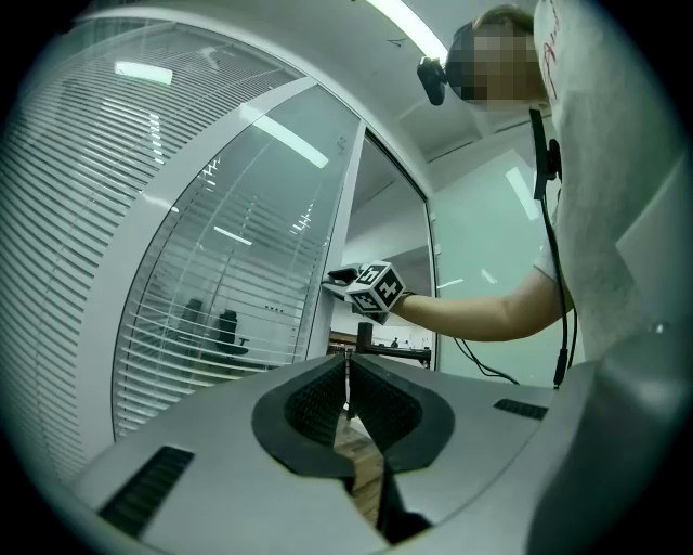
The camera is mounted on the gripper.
Tell me the distance from the camera to the surface at (366, 165). In meters, please.

about 2.29m

Tell me the distance from the camera to the surface at (422, 205). In meters, please.

about 1.33m

Tell me the distance from the camera to the surface at (373, 205). In meters, please.

about 2.72m

